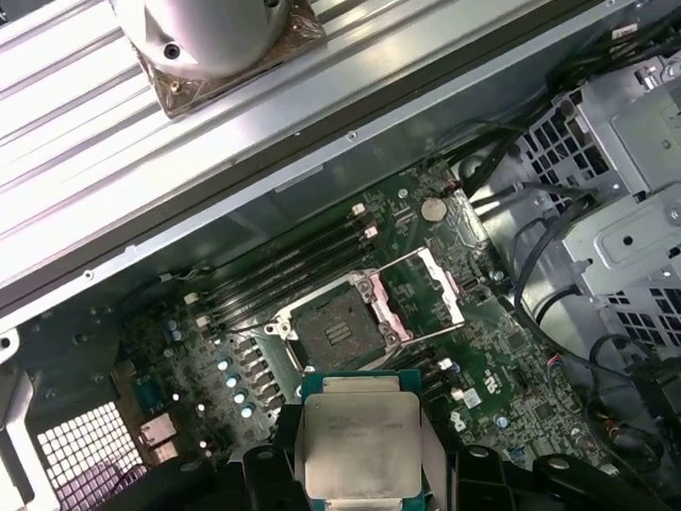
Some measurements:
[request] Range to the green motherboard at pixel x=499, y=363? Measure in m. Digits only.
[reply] 0.332
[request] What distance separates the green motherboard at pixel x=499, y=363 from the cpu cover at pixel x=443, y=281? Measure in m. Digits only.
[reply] 0.078
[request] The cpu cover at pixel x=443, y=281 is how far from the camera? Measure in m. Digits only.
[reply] 0.335
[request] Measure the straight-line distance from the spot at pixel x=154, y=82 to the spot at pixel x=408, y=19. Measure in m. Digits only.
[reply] 0.233
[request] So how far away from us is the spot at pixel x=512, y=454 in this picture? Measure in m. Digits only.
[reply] 0.325
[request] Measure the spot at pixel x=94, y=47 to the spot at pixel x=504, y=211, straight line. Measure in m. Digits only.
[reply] 0.399
